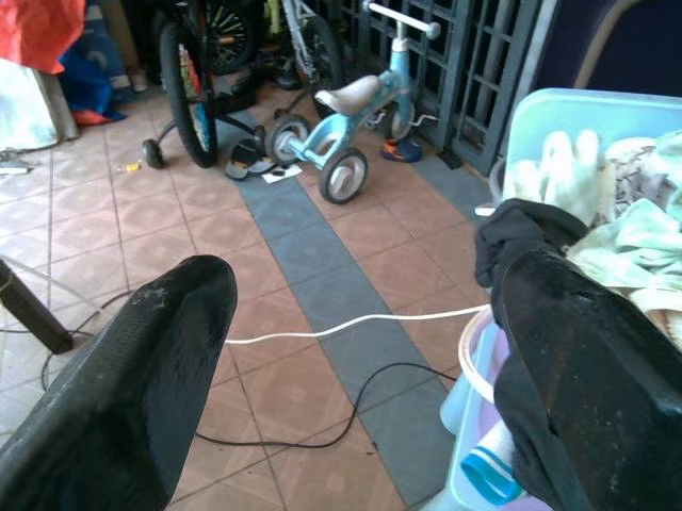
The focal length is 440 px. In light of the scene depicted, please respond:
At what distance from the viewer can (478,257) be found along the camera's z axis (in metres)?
0.354

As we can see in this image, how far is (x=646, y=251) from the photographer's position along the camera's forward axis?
31.1cm

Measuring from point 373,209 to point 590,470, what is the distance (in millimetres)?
1273

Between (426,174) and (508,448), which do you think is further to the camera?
(426,174)

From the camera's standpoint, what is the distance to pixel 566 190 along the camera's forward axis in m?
0.349

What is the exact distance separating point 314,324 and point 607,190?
0.766m

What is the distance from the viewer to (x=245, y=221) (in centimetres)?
130.5

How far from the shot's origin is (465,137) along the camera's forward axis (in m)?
1.484

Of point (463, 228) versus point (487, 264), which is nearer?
point (487, 264)

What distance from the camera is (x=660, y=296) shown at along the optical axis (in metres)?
0.258

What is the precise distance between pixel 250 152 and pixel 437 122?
2.147 feet

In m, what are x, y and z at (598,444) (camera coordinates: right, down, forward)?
(0.040, 0.030, 0.069)

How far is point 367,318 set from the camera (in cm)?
105.1

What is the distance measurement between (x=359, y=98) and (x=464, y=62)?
0.340 meters

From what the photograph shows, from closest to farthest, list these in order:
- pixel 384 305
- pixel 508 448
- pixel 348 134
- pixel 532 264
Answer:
1. pixel 532 264
2. pixel 508 448
3. pixel 384 305
4. pixel 348 134

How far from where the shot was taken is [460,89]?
55.81 inches

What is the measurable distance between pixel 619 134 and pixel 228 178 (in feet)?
4.021

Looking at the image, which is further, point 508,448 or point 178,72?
point 178,72

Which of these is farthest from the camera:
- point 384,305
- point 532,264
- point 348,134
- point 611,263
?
point 348,134

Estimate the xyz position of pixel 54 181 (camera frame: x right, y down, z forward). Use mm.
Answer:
(-989, -247, 1478)

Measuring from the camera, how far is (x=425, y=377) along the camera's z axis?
94.5 centimetres

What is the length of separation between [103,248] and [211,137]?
1.682 feet

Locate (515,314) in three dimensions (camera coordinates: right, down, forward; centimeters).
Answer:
(3.7, 1.3, 9.5)
